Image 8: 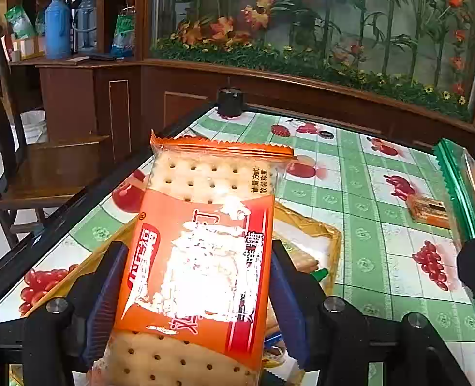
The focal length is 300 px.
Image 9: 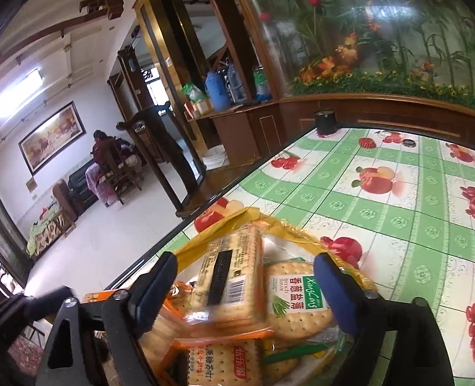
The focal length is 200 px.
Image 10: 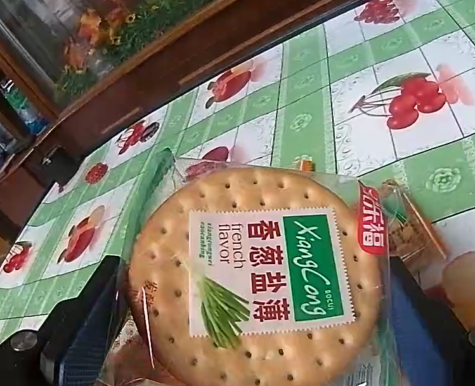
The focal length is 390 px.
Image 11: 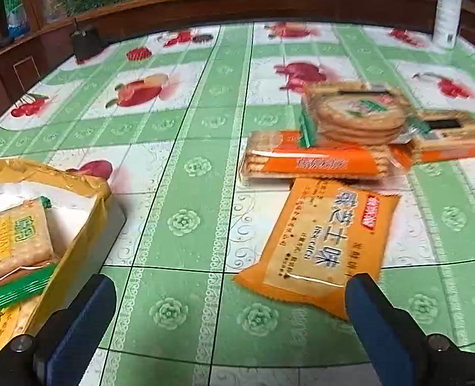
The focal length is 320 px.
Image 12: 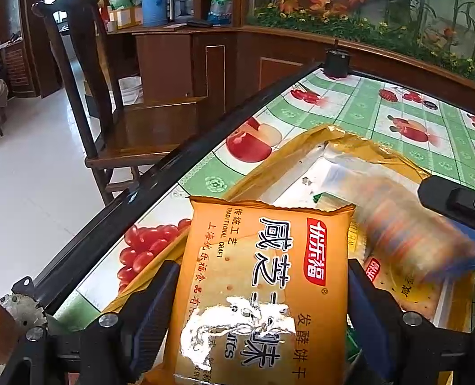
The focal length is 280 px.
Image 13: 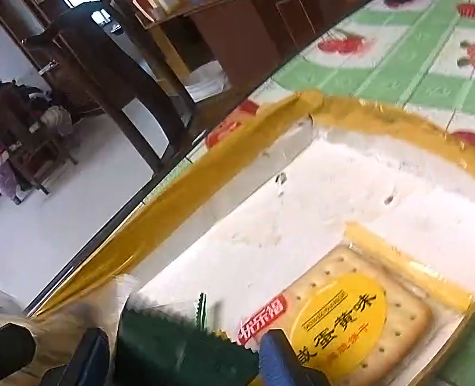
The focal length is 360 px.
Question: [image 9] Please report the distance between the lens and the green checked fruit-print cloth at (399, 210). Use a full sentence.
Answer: Looking through the camera, the green checked fruit-print cloth at (399, 210) is about 201 millimeters away.

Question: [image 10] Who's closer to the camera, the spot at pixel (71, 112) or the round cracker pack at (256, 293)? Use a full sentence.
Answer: Between the spot at pixel (71, 112) and the round cracker pack at (256, 293), the one that comes first in depth is the round cracker pack at (256, 293).

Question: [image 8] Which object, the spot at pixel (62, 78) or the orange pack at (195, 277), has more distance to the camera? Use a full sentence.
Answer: Of the spot at pixel (62, 78) and the orange pack at (195, 277), the one sitting further away is the spot at pixel (62, 78).

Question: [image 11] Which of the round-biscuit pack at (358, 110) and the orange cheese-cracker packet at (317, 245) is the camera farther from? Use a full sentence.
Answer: As for the round-biscuit pack at (358, 110) and the orange cheese-cracker packet at (317, 245), the farther away is the round-biscuit pack.

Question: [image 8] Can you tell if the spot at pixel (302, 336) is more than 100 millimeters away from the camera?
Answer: no

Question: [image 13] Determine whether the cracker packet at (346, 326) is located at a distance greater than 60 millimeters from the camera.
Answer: yes

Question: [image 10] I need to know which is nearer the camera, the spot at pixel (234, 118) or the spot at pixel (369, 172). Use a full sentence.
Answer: Looking at the spot at pixel (234, 118) and the spot at pixel (369, 172), the camera sits closer to the spot at pixel (369, 172).

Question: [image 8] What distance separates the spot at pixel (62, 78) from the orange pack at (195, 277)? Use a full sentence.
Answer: A straight line from the spot at pixel (62, 78) to the orange pack at (195, 277) would be 1615 millimeters long.

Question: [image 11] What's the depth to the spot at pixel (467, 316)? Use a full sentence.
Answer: From the lens, the spot at pixel (467, 316) is about 144 millimeters away.

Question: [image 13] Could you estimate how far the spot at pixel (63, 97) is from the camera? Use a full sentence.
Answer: The depth of the spot at pixel (63, 97) is 3540 millimeters.

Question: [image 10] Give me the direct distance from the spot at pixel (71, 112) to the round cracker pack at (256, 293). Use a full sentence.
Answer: Between the spot at pixel (71, 112) and the round cracker pack at (256, 293), the distance is 1498 millimeters.

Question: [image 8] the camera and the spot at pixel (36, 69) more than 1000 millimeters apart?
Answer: yes

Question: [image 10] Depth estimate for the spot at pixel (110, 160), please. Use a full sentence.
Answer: From the lens, the spot at pixel (110, 160) is about 596 millimeters away.

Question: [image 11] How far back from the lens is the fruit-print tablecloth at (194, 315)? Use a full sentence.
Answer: The camera is separated from the fruit-print tablecloth at (194, 315) by 169 millimeters.

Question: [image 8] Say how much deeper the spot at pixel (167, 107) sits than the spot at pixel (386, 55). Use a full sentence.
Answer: From the viewpoint, the spot at pixel (167, 107) is farther than the spot at pixel (386, 55) by approximately 256 millimeters.

